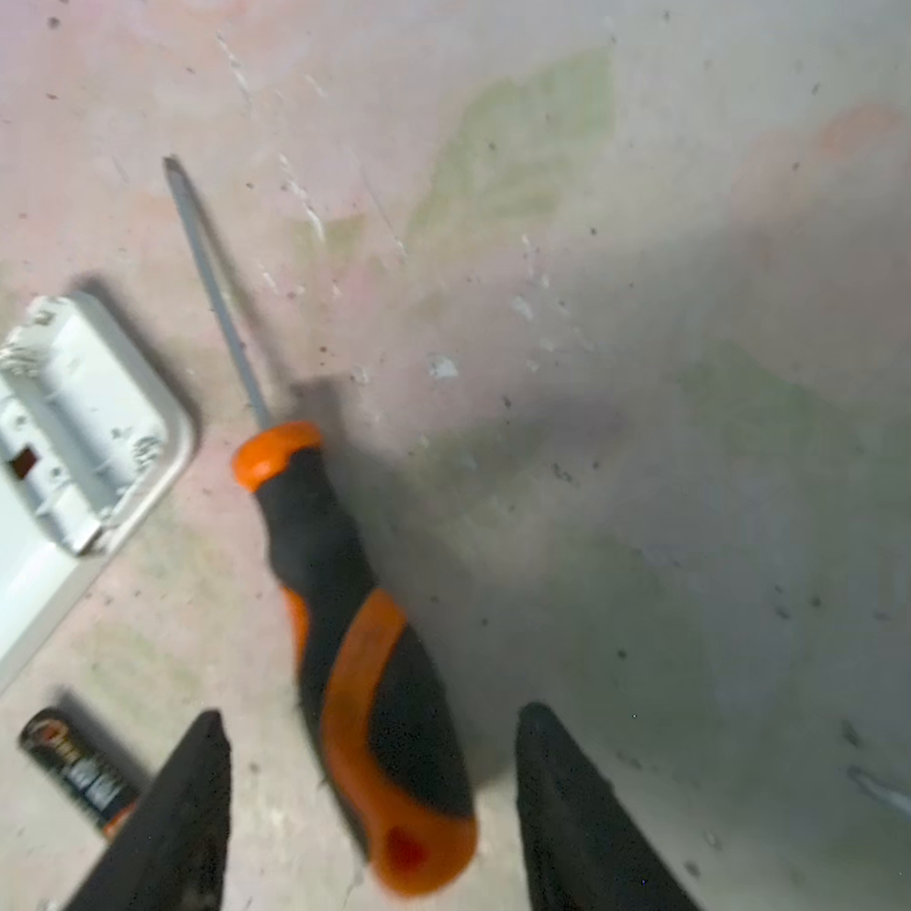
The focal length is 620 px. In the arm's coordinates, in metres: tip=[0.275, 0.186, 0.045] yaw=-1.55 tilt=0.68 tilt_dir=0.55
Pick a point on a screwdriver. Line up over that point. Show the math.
Screwdriver: at (355, 620)
Spot straight below the gripper: (384, 713)
Gap right in the picture ≈ -0.007 m
Gap up in the picture ≈ 0.013 m
Picture right, in the arm's axes = (cos(yaw), sin(yaw)) = (cos(-1.55), sin(-1.55)) = (0.021, -1.000)
Picture up, in the arm's axes = (-sin(yaw), cos(yaw)) = (1.000, 0.021)
Move = gap right × picture right + gap up × picture up = -0.007 × (0.021, -1.000) + 0.013 × (1.000, 0.021) = (0.013, 0.007) m
Target = tip + move = (0.275, 0.186) + (0.013, 0.007) = (0.288, 0.193) m
Distance to move = √(0.013² + 0.007²) = 0.015 m
Already lined up (within 0.02 m)? 0.015 < 0.02, so yes
